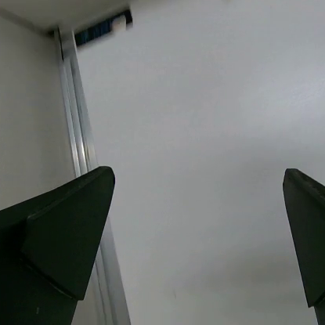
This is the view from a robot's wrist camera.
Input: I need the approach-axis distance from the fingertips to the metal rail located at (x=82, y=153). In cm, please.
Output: 23.6 centimeters
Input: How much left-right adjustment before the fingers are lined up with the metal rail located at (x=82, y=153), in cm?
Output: left by 21.5 centimeters
